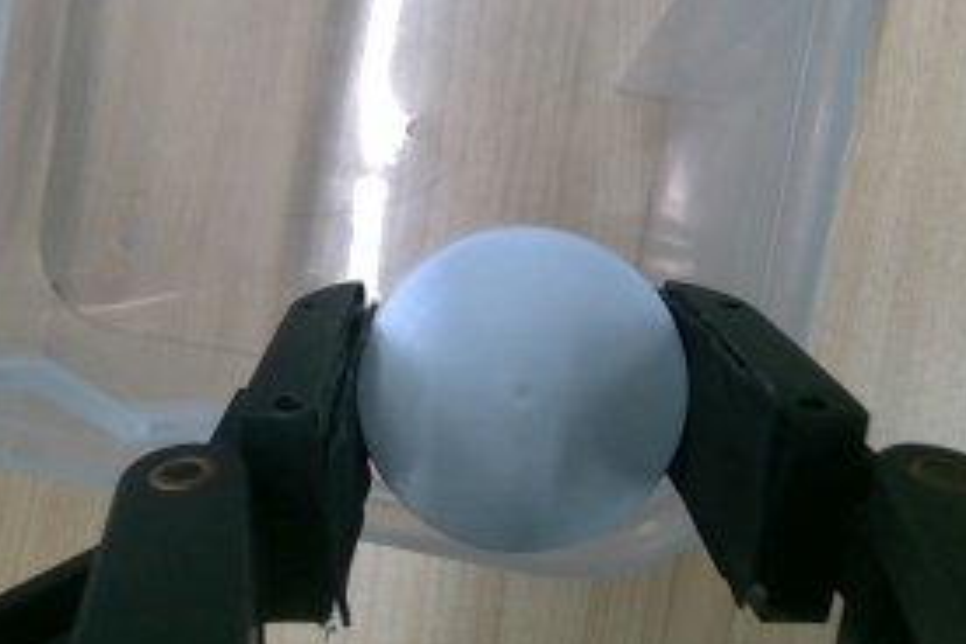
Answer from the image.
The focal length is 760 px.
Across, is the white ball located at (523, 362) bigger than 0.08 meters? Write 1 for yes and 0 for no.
0
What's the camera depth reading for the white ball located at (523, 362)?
0.084 meters.
